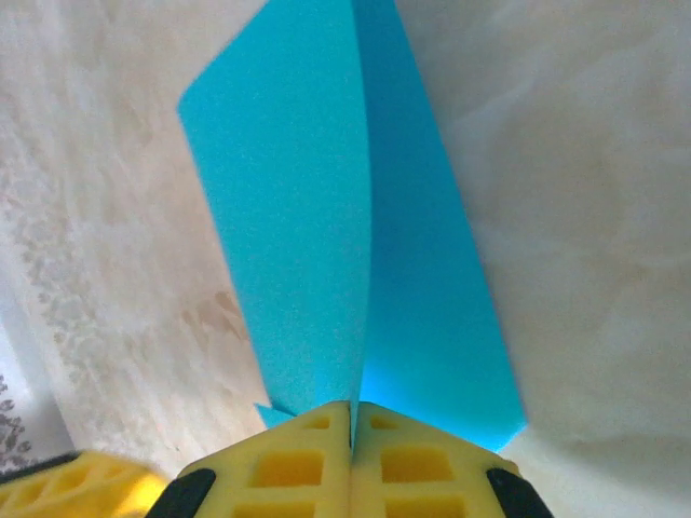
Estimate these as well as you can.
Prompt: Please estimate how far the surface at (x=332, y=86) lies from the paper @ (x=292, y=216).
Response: It comes to 3.5 cm.

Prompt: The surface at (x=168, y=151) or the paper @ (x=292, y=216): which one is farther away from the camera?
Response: That's the surface at (x=168, y=151).

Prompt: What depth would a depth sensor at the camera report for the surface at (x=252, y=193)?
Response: Looks like 12.3 cm.

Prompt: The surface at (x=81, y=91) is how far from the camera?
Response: Approximately 19.3 cm.

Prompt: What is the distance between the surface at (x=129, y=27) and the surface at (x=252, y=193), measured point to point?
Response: Close to 8.4 cm.

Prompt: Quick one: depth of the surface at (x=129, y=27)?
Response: About 14.8 cm.

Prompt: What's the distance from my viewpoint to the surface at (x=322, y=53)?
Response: I'd say 9.1 cm.

